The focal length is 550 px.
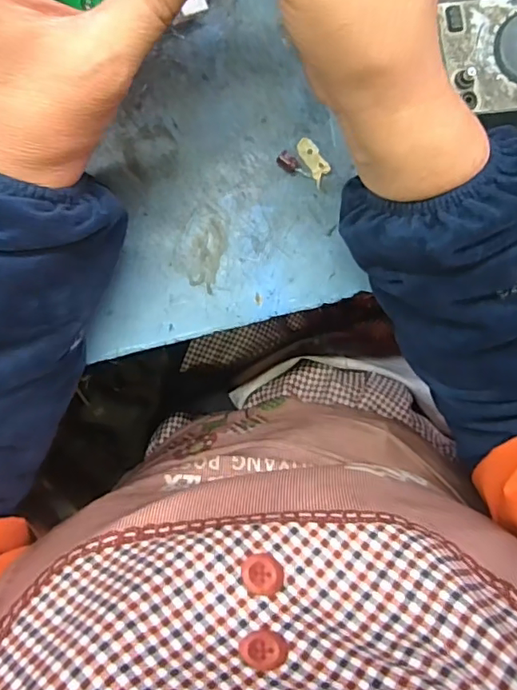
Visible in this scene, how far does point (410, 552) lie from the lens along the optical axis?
0.24 m

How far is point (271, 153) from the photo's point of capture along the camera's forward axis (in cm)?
35.1

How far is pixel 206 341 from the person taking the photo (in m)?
0.61

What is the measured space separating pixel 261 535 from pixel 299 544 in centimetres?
1.6

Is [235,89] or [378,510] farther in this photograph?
[235,89]

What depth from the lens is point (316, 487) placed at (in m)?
0.28

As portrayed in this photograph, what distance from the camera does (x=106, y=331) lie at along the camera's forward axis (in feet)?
1.17

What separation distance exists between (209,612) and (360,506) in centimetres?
8.2

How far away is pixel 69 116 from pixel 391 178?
0.487 feet

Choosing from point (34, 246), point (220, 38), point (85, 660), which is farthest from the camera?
point (220, 38)

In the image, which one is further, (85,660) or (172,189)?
(172,189)

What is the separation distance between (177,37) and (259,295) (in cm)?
18.4

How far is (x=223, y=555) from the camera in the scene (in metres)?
0.24

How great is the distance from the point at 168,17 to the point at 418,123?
118mm

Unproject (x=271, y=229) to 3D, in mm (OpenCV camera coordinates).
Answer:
(8, -78, 353)

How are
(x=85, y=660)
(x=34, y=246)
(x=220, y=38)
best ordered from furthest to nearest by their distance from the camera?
1. (x=220, y=38)
2. (x=34, y=246)
3. (x=85, y=660)

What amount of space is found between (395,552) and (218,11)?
0.34 meters

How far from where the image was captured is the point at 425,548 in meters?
0.24

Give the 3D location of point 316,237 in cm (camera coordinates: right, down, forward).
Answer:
(3.7, -7.3, 35.3)

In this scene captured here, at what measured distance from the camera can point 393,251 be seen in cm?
26.8

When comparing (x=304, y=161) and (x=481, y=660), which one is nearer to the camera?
(x=481, y=660)

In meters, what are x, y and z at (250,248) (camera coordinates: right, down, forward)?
(-0.006, -0.066, 0.354)

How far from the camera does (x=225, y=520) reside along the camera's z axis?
26.0 cm
